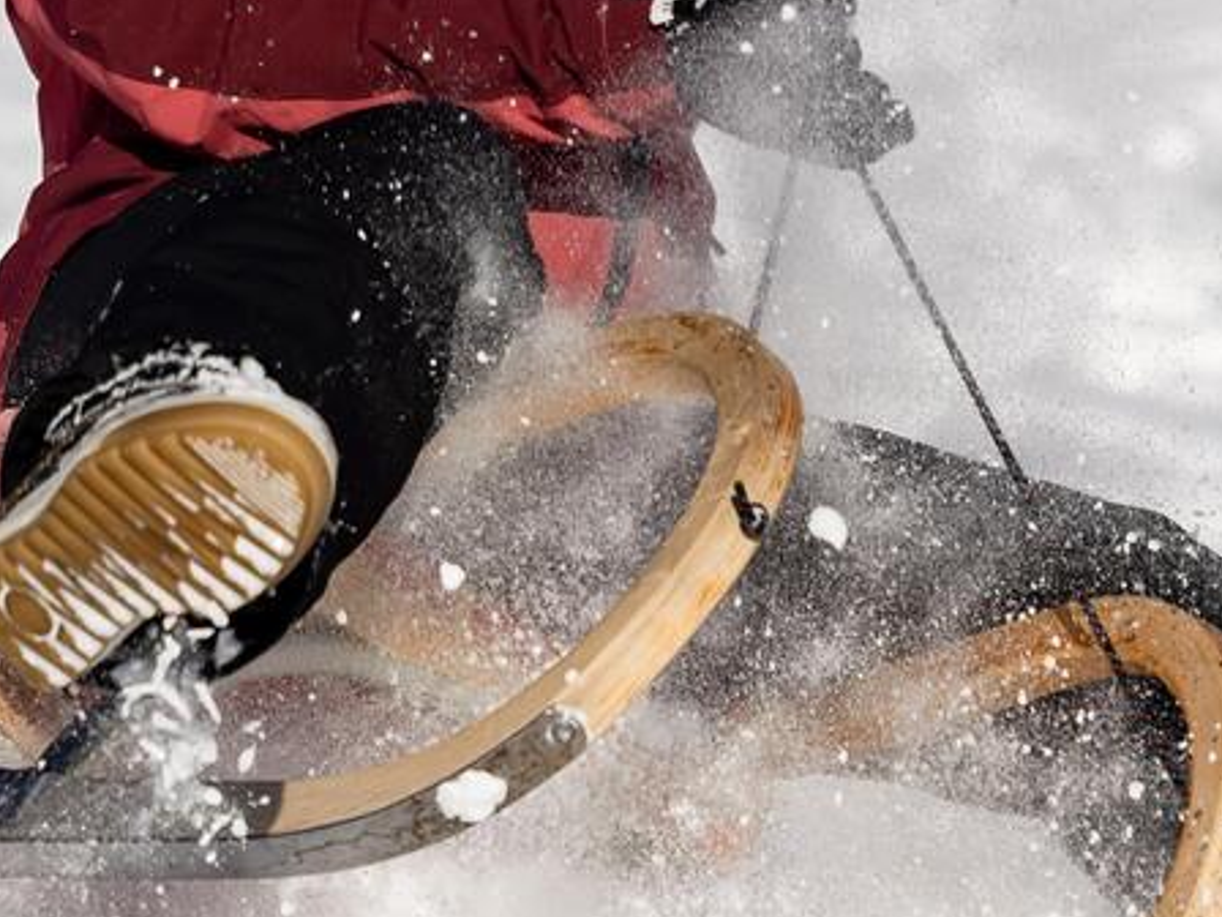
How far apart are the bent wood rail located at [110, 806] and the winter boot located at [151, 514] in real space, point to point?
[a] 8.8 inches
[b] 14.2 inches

a

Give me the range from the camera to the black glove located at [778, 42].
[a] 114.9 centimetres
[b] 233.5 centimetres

b

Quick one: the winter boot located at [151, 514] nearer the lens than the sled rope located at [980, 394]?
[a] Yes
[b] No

a

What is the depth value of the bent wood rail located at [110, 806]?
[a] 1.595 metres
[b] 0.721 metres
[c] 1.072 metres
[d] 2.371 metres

d

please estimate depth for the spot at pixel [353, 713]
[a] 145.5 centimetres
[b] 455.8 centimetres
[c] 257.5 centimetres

c

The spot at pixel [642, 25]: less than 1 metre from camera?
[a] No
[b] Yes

a

